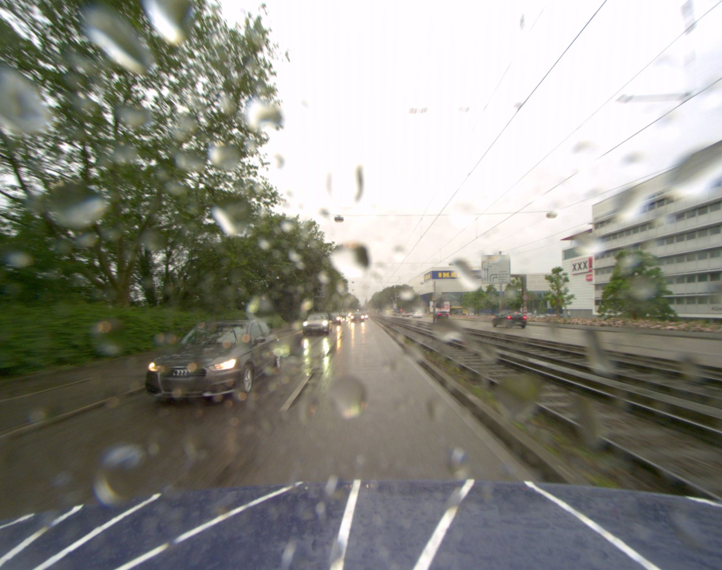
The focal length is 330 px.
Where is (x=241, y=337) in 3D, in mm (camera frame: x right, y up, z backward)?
(-2669, -1191, -7338)

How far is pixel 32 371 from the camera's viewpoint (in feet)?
26.4

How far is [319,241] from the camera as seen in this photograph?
52.7 metres

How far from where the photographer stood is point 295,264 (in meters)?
37.2

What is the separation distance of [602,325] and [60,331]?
36.6 meters

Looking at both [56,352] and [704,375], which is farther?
[56,352]

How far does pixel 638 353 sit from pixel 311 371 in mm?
11931

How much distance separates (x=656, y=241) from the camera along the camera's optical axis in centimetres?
6061

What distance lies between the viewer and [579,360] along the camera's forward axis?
1090 cm

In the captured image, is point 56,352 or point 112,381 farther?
point 56,352

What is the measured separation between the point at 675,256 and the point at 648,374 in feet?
217

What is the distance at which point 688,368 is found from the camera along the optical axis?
8.41 meters

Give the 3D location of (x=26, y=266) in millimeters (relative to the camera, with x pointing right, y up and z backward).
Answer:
(-10664, 553, -10605)

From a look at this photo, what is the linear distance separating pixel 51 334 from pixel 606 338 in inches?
904

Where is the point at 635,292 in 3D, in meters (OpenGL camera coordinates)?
(22.35, -0.66, -27.63)

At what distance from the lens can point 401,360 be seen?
10311 mm

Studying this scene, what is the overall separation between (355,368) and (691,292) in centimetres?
6692

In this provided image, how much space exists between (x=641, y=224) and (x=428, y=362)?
7498cm

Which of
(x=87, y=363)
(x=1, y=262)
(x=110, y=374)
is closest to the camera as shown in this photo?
(x=110, y=374)

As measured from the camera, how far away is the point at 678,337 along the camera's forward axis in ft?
61.9

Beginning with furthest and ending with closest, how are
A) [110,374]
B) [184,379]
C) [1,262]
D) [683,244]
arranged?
1. [683,244]
2. [1,262]
3. [110,374]
4. [184,379]

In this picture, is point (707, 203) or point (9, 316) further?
point (707, 203)

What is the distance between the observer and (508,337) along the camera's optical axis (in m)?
18.7
